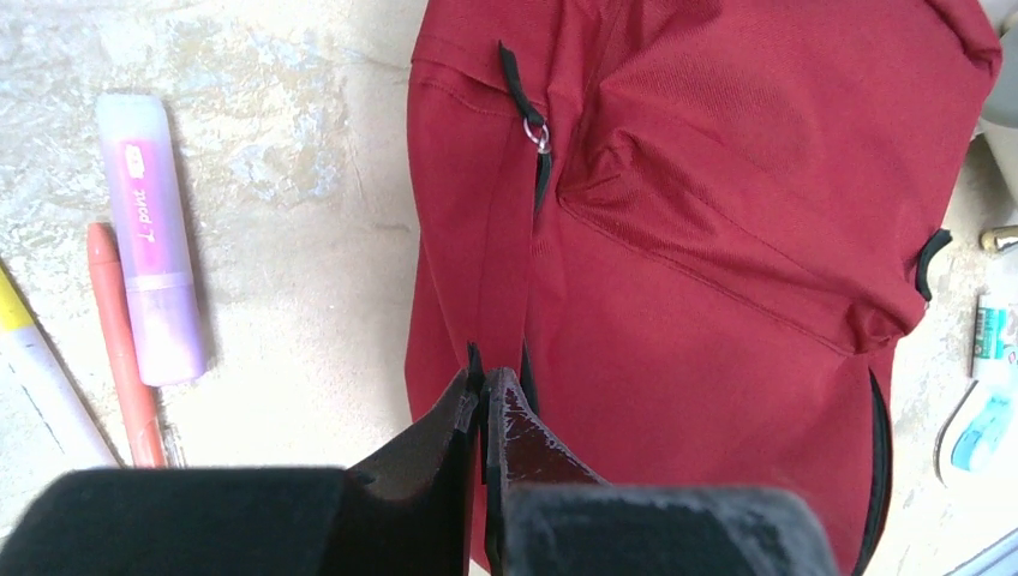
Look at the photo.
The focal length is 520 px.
**Which is nearer to the camera, would you say: the dark-red fabric student bag or the orange pen? Use a full sentence.**
Between the dark-red fabric student bag and the orange pen, the lens is nearest to the orange pen.

**What's the straight distance from the pink highlighter @ (132,114) over to the dark-red fabric student bag @ (687,159)? Use a full sentence.**
The segment joining the pink highlighter @ (132,114) and the dark-red fabric student bag @ (687,159) has a length of 24.0 centimetres.

